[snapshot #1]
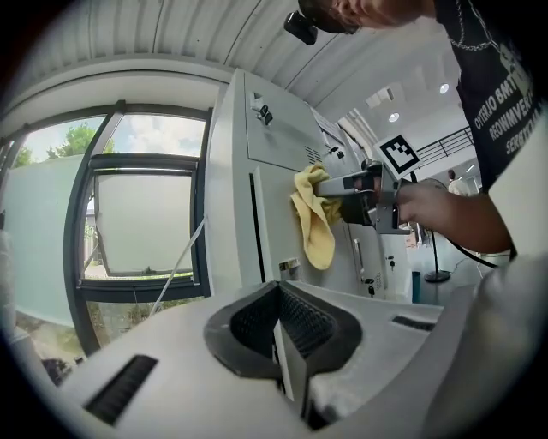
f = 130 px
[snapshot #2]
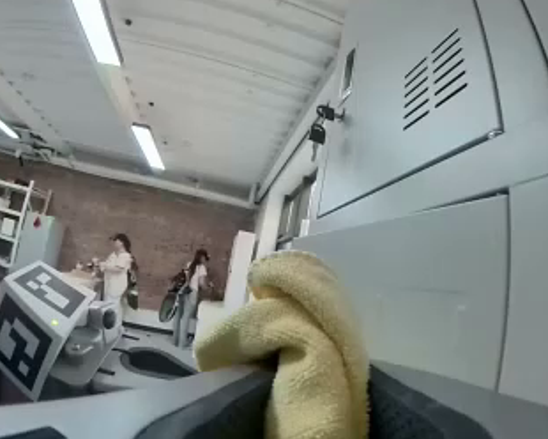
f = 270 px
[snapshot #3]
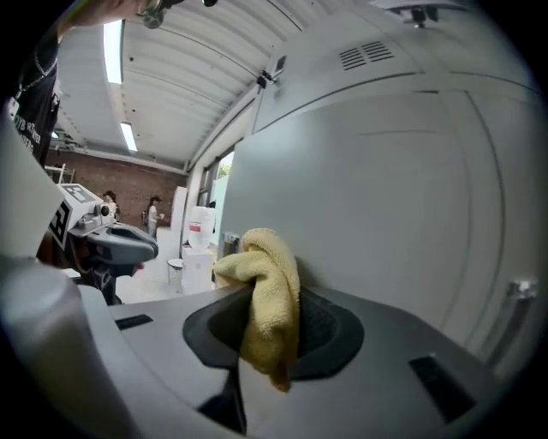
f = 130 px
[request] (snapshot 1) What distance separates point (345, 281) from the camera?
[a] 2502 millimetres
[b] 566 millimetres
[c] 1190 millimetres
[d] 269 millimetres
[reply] d
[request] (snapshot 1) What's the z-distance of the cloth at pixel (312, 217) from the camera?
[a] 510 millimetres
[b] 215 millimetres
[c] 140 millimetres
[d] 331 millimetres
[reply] b
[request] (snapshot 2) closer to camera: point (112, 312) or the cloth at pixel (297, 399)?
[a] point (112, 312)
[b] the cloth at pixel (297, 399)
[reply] b
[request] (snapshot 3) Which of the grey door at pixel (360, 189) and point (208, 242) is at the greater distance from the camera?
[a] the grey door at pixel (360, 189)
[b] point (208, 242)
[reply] b
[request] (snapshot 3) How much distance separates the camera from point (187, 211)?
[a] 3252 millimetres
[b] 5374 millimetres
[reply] a
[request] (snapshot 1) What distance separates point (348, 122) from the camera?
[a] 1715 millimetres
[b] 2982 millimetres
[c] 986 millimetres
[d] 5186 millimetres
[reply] b
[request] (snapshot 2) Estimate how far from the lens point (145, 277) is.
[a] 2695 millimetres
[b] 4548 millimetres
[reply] b
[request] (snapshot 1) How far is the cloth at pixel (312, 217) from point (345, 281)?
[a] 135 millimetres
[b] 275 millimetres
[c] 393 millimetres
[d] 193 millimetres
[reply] d
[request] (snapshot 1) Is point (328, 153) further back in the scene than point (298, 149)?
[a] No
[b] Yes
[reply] b
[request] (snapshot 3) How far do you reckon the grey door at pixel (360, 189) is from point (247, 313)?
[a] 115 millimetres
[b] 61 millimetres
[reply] a
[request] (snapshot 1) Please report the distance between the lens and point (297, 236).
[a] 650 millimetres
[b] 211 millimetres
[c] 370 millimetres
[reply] b
